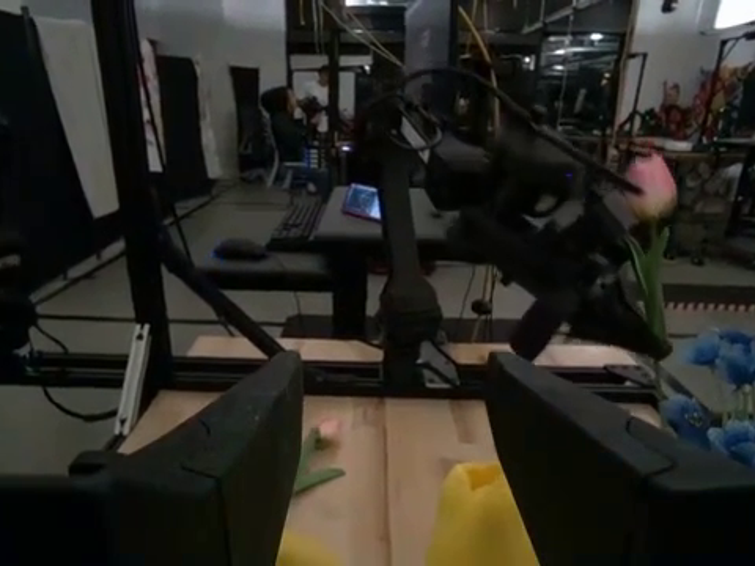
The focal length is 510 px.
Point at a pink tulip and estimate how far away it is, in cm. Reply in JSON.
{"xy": [648, 173], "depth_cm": 38.9}
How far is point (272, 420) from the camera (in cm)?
8.0
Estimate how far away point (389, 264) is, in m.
0.719
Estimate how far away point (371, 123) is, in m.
0.683
